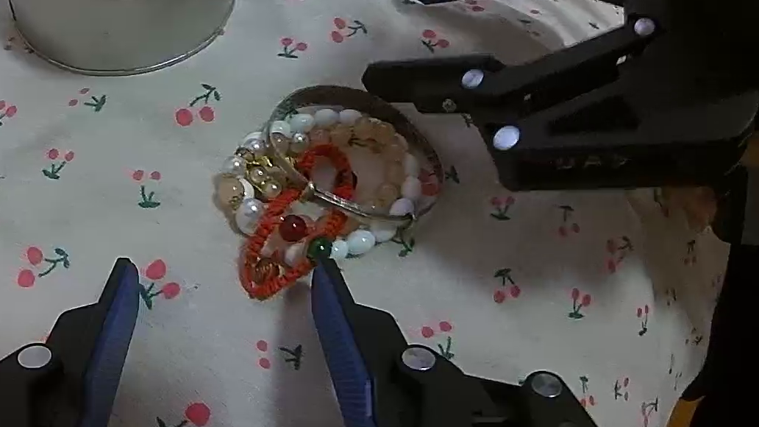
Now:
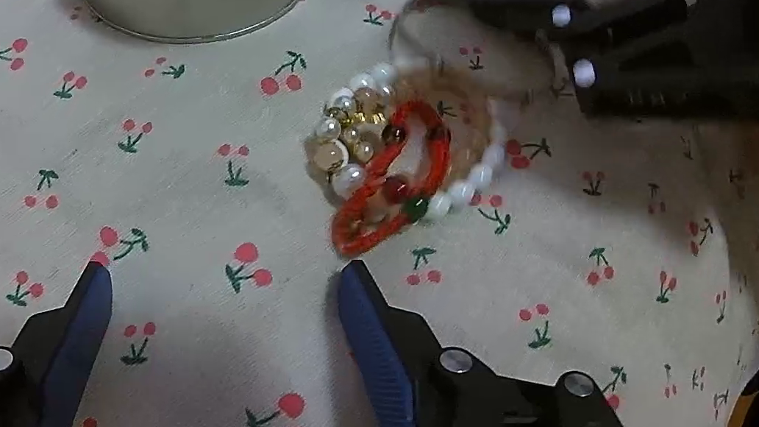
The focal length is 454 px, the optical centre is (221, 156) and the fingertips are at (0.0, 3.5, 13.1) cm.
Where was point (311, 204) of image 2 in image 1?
[217, 229]
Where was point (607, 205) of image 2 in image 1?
[516, 228]
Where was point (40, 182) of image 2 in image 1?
out of view
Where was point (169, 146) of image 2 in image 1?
[89, 172]
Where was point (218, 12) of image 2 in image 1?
[138, 47]
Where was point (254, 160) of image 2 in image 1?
[165, 184]
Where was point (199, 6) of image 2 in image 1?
[121, 41]
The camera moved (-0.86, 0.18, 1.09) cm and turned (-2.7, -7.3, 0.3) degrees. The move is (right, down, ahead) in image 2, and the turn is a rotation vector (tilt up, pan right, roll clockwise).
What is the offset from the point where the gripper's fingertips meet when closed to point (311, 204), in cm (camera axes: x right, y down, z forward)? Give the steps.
Same point in image 1: (217, 229)
Lens distortion: small
Without the rotation = (217, 229) rotated by (2.7, 7.3, -0.3) degrees = (275, 207)
Disparity in x = 275 - 311 = -36 px
Pixels from centre = 275 - 221 = 54 px
Depth = (focal length × move right - pixels from centre × move ahead) / disparity = (454 × (-0.86) - 54 × 1.09) / (-36) = (-390.44 - 58.86) / (-36) = -449.3 / (-36) = 12.5 cm
Right of the camera = (x - centre x) × depth / focal length = (311 - 221) × 12.5 / 454 = 2.5 cm
Down from the camera = (y - centre y) × depth / focal length = (204 - 156) × 12.5 / 454 = 1.3 cm
Offset = (right, down, depth) - fingertips = (2.5, 1.3, 12.5) - (0.0, 3.5, 13.1) = (2.5, -2.2, -0.6) cm
Between the fingers? no
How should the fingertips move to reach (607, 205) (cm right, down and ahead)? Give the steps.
Same point in image 1: (516, 228)
Lens distortion: too large to triangulate
Depth by eye ≈ 11.1 cm
Right of the camera ≈ 13.0 cm
Down from the camera ≈ 1.6 cm
Offset = (right, down, depth) - fingertips = (13.0, 1.6, 11.1) - (0.0, 3.5, 13.1) = (13.0, -1.9, -2.0) cm
Between the fingers? no
